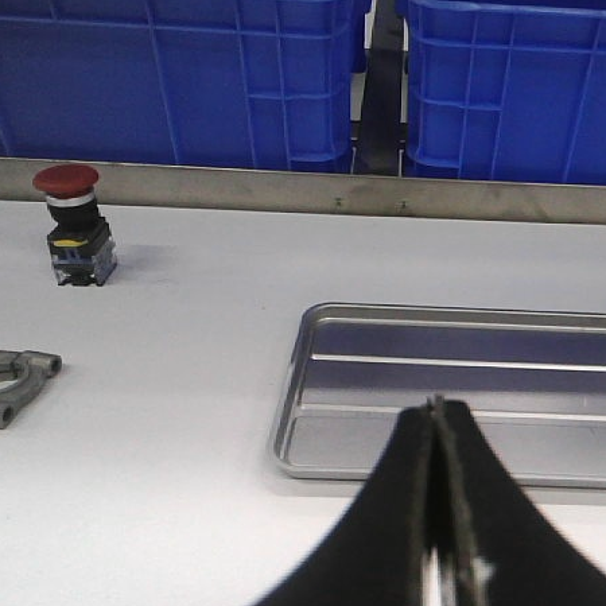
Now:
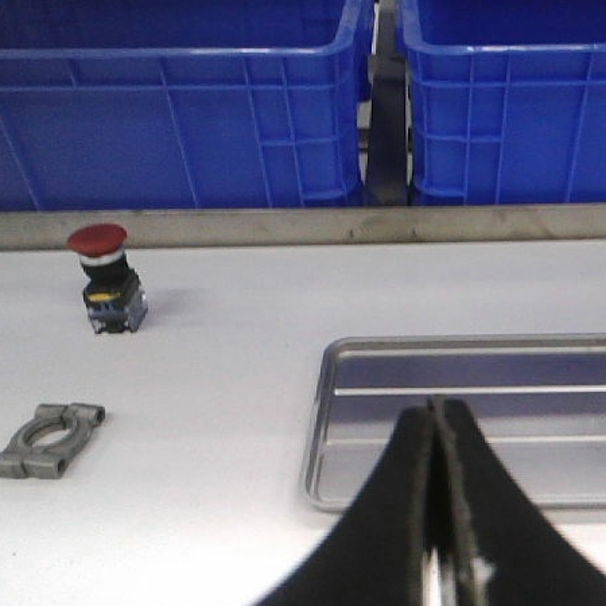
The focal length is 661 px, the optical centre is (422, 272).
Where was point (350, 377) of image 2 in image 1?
[330, 343]
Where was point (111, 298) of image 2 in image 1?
[77, 245]
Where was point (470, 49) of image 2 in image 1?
[474, 6]
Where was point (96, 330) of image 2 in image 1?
[59, 281]
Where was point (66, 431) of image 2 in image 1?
[16, 380]
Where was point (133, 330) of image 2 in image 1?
[100, 284]
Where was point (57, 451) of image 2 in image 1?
[3, 398]
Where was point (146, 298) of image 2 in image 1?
[116, 252]
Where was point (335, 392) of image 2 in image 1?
[313, 357]
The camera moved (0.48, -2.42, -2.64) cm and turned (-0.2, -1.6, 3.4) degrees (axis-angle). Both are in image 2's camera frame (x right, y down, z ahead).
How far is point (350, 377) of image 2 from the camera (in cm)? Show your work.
Match in image 1: (330, 343)
Lens distortion: small
With the camera's turn undone = (330, 343) rotated by (0.2, 1.6, -3.4) degrees = (353, 345)
Parallax in y = 345 - 377 = -32 px
Pixels from centre = 345 - 272 = 73 px
Depth = (focal length × move down - pixels from centre × move ahead) / parallax = (661 × (-2.42) - 73 × (-2.64)) / (-32) = (-1599.62 - (-192.72)) / (-32) = -1406.9 / (-32) = 44.0 cm
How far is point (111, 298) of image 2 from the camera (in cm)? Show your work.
Match in image 1: (77, 245)
Lens distortion: small
With the camera's turn undone = (77, 245) rotated by (0.2, 1.6, -3.4) degrees = (99, 263)
Parallax in y = 263 - 298 = -35 px
Pixels from centre = 263 - 272 = -9 px
Depth = (focal length × move down - pixels from centre × move ahead) / parallax = (661 × (-2.42) - (-9) × (-2.64)) / (-35) = (-1599.62 - 23.76) / (-35) = -1623.38 / (-35) = 46.4 cm
